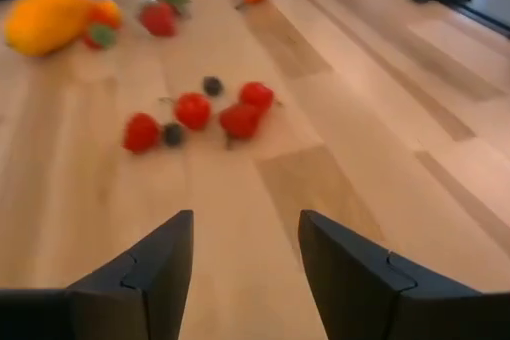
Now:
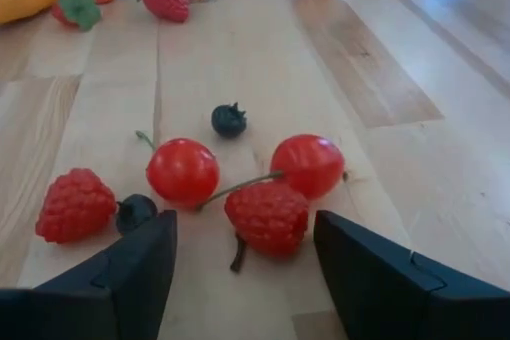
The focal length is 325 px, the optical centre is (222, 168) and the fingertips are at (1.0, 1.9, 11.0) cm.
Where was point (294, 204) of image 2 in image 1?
[250, 110]
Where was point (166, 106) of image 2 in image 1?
[173, 85]
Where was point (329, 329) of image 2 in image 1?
[275, 164]
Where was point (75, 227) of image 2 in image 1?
[144, 140]
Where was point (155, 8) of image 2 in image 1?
[152, 29]
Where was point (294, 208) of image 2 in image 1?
[250, 112]
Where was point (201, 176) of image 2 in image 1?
[202, 110]
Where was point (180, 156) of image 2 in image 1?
[191, 100]
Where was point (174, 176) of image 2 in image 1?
[189, 110]
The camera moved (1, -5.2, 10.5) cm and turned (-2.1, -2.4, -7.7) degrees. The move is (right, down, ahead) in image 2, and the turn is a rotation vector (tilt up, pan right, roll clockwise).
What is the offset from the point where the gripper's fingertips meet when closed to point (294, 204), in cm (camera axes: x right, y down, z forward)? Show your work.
Same point in image 1: (250, 110)
Lens distortion: small
Without the rotation = (250, 110) rotated by (2.1, 2.4, 7.7) degrees = (272, 103)
Disparity in y = 103 − 204 = -101 px
Pixels from centre = 103 − 168 = -65 px
Depth = (focal length × move down − pixels from centre × move ahead) / disparity = (325 × (-5.2) − (-65) × 10.5) / (-101) = (-1690 − (-682.5)) / (-101) = -1007.5 / (-101) = 10.0 cm
Right of the camera = (x − centre x) × depth / focal length = (294 − 222) × 10.0 / 325 = 2.2 cm
Down from the camera = (y − centre y) × depth / focal length = (204 − 168) × 10.0 / 325 = 1.1 cm
Offset = (right, down, depth) − fingertips = (2.2, 1.1, 10.0) − (1.0, 1.9, 11.0) = (1.2, -0.8, -1.0) cm
Between the fingers? maybe
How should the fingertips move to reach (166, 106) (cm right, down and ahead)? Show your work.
Same point in image 1: (173, 85)
Lens distortion: small
Without the rotation = (173, 85) rotated by (2.1, 2.4, 7.7) degrees = (199, 68)
Disparity in y = 68 − 106 = -38 px
Pixels from centre = 68 − 168 = -100 px
Depth = (focal length × move down − pixels from centre × move ahead) / disparity = (325 × (-5.2) − (-100) × 10.5) / (-38) = (-1690 − (-1050)) / (-38) = -640 / (-38) = 16.8 cm
Right of the camera = (x − centre x) × depth / focal length = (166 − 222) × 16.8 / 325 = -2.9 cm
Down from the camera = (y − centre y) × depth / focal length = (106 − 168) × 16.8 / 325 = -3.2 cm
Offset = (right, down, depth) − fingertips = (-2.9, -3.2, 16.8) − (1.0, 1.9, 11.0) = (-3.9, -5.1, 5.8) cm
Between the fingers? no
